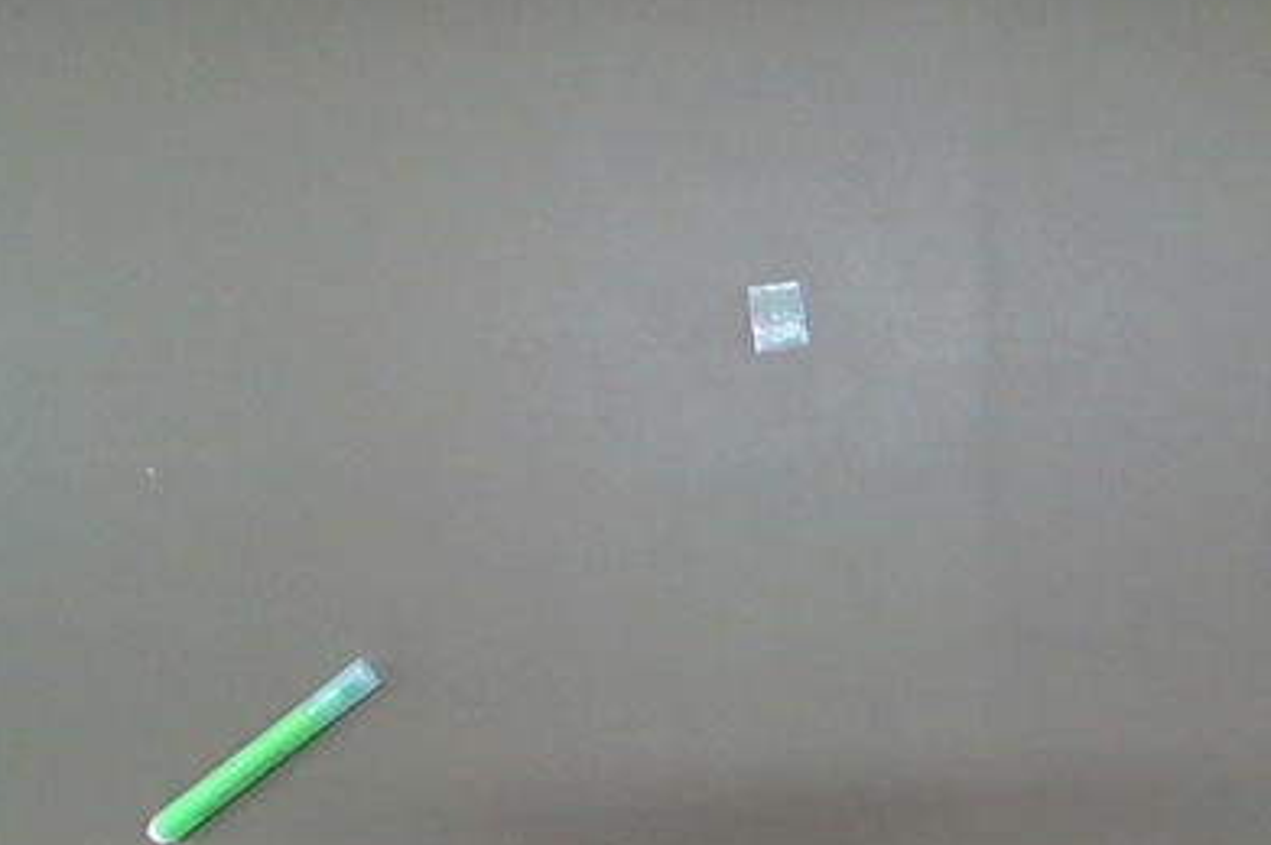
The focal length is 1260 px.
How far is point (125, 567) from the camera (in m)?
0.577
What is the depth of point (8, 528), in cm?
57.9
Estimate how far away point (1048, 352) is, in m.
0.547
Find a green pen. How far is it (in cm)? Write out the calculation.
Position in the image: (258, 758)
Opposite edges: (152, 841), (369, 670)
Span in pixels = √((369 - 152)² + (841 - 670)²) = 276 px
Actual span ≈ 13.3 cm
Depth = focal length · actual span / span in pixels = 1260 · 13.3 / 276 = 60.7 cm
